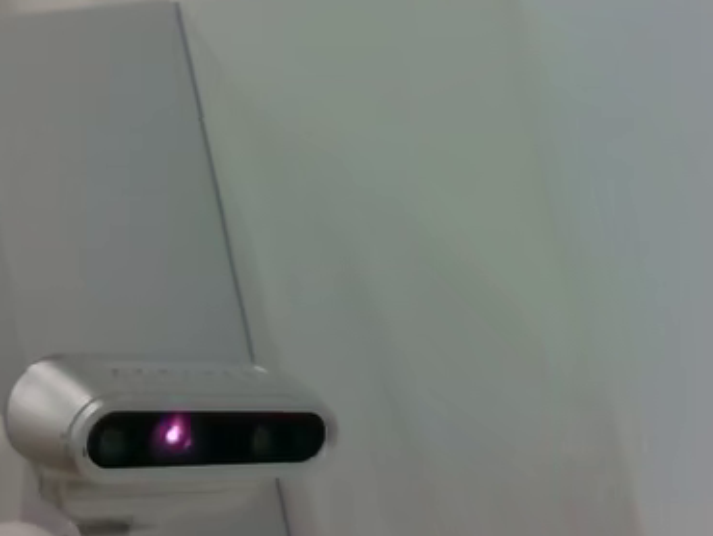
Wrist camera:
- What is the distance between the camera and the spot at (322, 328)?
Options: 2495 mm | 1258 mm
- 1258 mm
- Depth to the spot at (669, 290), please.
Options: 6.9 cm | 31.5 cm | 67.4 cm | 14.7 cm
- 67.4 cm
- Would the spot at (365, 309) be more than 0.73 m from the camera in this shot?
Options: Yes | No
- Yes
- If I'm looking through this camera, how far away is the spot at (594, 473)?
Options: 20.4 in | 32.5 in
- 32.5 in
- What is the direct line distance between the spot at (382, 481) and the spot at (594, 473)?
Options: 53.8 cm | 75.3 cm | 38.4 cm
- 38.4 cm
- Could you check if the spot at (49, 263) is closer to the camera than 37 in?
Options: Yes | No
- No
